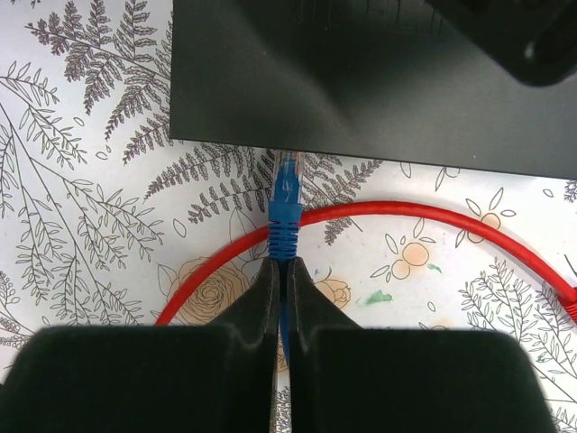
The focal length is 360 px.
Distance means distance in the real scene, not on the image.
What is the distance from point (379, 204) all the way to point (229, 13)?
9.6 cm

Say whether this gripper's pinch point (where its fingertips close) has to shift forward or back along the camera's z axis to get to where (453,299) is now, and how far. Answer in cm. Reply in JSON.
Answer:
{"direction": "forward", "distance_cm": 2.1}

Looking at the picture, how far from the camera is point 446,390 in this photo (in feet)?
0.100

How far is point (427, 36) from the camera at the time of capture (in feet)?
0.383

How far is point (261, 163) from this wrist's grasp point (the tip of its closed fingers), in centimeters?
4.6

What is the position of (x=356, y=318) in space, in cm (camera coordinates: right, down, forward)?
(3.3, 4.8, 17.3)

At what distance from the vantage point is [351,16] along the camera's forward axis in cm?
11.8

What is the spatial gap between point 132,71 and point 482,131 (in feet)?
0.458

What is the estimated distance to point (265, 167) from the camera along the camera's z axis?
0.515 feet

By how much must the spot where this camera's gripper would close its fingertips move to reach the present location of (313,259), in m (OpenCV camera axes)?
(0.013, -0.001, 0.017)

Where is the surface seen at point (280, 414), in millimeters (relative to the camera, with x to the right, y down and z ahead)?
(-2, 53, 97)

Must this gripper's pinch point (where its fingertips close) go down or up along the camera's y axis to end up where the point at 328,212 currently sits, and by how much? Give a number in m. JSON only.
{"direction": "up", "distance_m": 0.023}

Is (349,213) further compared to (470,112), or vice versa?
(349,213)

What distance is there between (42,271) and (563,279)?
24.9 centimetres

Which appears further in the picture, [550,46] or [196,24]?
[196,24]

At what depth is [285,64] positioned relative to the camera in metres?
0.121

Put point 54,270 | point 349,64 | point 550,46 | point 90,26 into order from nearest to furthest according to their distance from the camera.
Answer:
1. point 550,46
2. point 349,64
3. point 90,26
4. point 54,270

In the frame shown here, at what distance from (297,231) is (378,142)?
0.044 m

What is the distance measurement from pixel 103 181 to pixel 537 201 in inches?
7.75

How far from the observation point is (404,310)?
6.75 inches

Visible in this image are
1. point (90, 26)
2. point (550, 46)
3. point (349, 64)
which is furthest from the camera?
point (90, 26)

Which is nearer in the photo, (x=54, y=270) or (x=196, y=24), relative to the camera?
(x=196, y=24)

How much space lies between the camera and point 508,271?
0.548 ft

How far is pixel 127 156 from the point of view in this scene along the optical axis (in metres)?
0.156

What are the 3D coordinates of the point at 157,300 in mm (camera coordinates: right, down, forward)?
(-64, 39, 171)

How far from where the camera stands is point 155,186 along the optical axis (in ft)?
0.520

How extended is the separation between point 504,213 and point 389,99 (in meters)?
0.084
